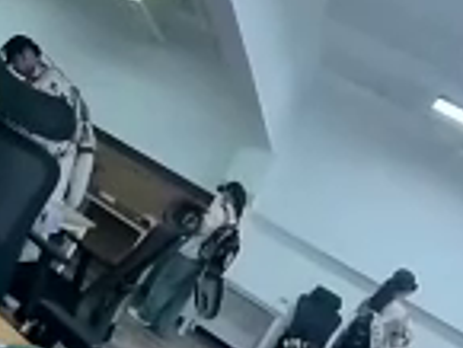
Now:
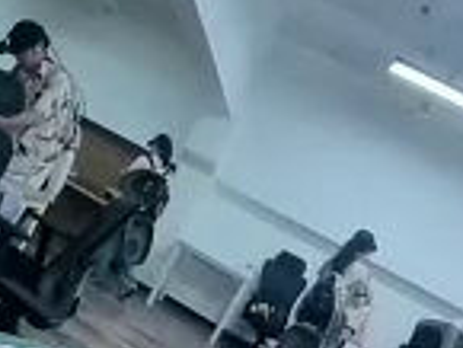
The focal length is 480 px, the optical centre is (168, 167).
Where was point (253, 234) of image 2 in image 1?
[290, 269]
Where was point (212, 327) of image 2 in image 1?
out of view
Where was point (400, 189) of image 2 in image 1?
[441, 229]
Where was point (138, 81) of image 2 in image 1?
[180, 110]
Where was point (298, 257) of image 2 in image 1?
[334, 293]
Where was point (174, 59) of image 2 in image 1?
[216, 89]
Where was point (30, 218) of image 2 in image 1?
[68, 241]
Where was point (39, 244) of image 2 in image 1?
[78, 268]
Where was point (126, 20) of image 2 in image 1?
[170, 50]
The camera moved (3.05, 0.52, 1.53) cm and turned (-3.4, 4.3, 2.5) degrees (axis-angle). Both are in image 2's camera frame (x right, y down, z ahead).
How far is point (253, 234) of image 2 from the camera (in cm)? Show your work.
Match in image 1: (290, 269)
Lens distortion: small
Without the rotation = (290, 269) rotated by (3.4, -4.3, -2.5) degrees = (255, 234)
Disparity in x = 255 - 253 = 2 px, too small to triangulate
Estimated depth ≈ 477.8 cm
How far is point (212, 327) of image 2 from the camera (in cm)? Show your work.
Match in image 1: out of view, so can't triangulate
Estimated depth ≈ 475.7 cm
